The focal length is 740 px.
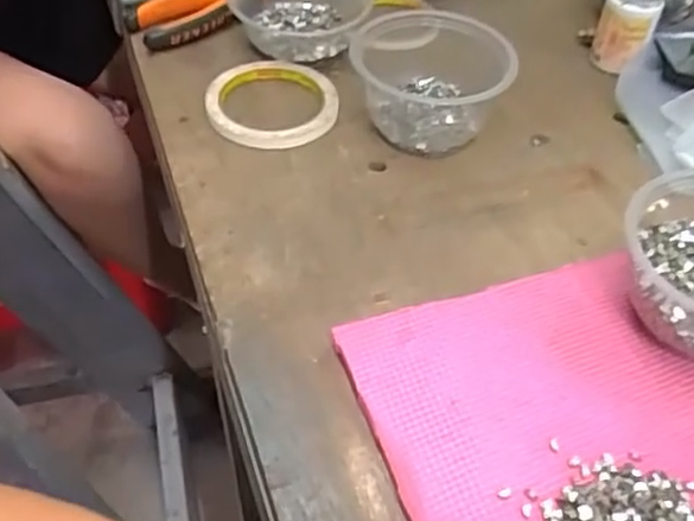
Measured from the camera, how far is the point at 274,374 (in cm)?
41.0

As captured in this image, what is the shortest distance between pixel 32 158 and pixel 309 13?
304 millimetres

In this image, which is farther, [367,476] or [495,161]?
[495,161]

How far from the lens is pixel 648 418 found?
0.383m

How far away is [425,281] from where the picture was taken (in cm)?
46.2

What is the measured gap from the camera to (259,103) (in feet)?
1.848

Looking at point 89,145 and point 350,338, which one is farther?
point 89,145

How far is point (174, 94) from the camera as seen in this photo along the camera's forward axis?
0.564m

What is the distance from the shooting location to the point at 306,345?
0.421 meters

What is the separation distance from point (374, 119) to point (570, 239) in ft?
0.549

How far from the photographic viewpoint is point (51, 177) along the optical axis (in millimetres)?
738

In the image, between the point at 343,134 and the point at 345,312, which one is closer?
the point at 345,312

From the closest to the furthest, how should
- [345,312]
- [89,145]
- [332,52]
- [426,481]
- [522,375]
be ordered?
1. [426,481]
2. [522,375]
3. [345,312]
4. [332,52]
5. [89,145]

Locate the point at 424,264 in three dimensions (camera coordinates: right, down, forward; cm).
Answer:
(4.9, 0.2, 46.8)

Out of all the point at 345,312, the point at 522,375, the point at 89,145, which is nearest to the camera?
the point at 522,375

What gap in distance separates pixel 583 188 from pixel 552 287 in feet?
0.376

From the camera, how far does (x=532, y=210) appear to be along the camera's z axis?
0.504 m

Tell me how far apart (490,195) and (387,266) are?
0.326 feet

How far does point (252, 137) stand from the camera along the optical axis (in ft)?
1.747

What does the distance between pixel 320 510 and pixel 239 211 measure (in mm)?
212

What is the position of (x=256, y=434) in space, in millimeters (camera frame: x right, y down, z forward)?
(-47, 91, 388)

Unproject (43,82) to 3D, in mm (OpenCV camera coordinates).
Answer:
(-301, -177, 747)

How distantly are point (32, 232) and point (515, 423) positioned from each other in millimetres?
567
